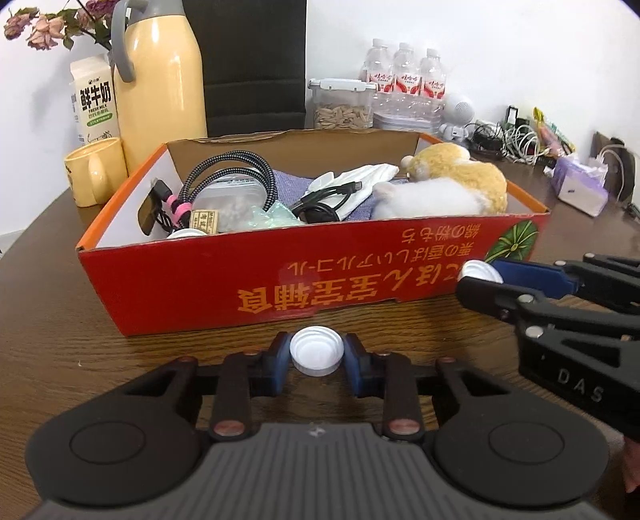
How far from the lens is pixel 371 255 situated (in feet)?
0.544

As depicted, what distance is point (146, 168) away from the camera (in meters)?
0.231

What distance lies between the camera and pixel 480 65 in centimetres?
54.0

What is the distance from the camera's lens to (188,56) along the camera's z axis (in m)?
0.312

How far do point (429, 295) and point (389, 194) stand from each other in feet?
0.254

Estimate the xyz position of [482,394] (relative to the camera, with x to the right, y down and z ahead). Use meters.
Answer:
(0.050, 0.039, 0.076)

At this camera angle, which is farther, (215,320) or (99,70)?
(99,70)

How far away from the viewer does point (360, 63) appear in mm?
535

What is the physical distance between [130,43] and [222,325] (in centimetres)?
39.4

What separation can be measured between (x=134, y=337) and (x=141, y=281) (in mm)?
56

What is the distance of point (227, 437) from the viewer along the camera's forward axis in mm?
56

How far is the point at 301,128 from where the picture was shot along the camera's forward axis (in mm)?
504

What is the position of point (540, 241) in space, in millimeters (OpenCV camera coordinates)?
(273, -32, 292)

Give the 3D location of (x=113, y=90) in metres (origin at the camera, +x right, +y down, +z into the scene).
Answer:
(-0.360, -0.311, 0.364)

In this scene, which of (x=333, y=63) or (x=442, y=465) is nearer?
(x=442, y=465)

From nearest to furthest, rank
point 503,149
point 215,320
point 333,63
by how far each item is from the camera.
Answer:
point 215,320 → point 333,63 → point 503,149

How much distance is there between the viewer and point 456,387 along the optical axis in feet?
0.245

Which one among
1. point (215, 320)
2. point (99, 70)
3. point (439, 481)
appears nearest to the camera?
point (439, 481)

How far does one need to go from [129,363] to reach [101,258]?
7.1 centimetres

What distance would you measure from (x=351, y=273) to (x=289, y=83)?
1.427ft

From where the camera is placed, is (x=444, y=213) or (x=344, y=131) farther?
(x=344, y=131)

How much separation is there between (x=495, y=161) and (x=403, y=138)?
0.368m

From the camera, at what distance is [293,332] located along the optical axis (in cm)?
18.4
